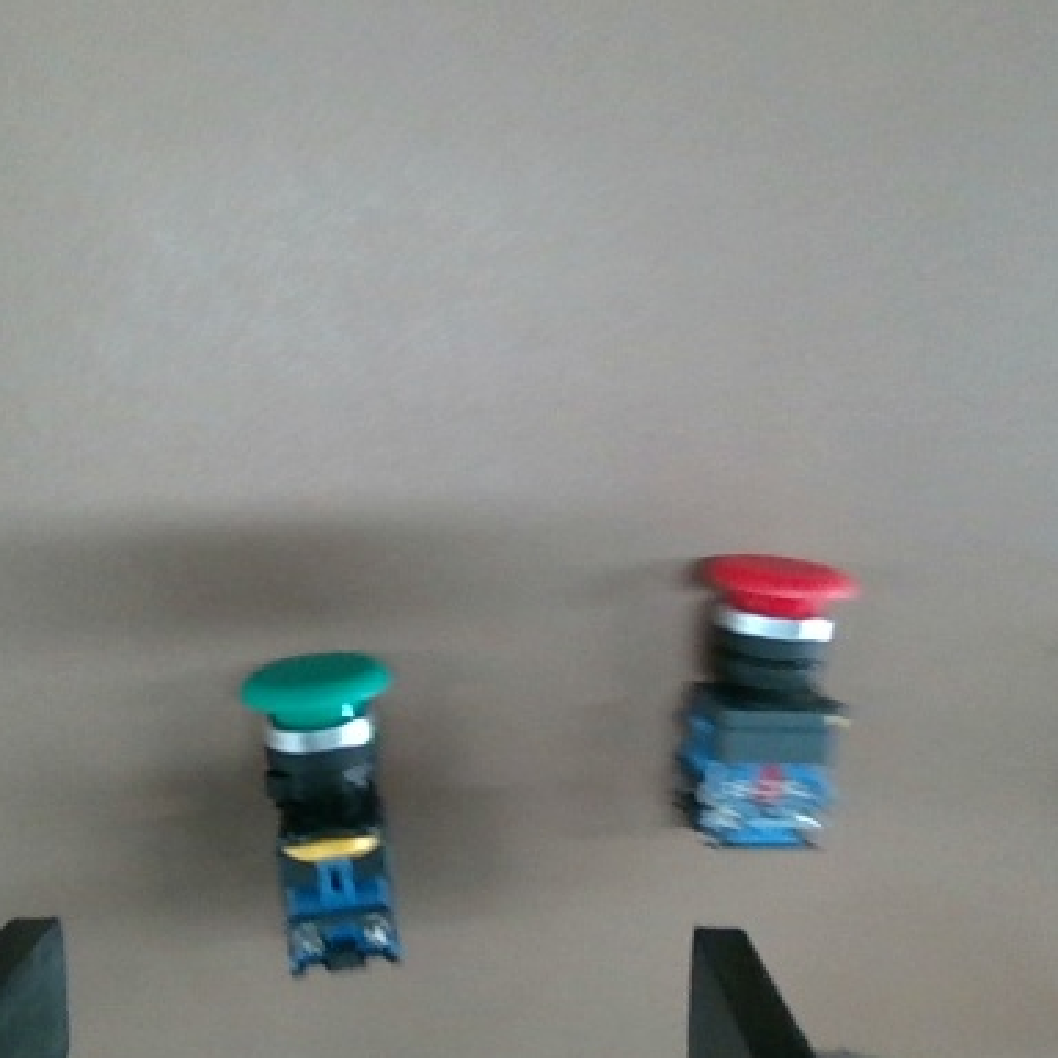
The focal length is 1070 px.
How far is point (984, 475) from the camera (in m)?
0.316
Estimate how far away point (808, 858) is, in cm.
32.6
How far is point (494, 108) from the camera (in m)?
0.282
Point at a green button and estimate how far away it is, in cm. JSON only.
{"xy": [320, 800], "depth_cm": 27.7}
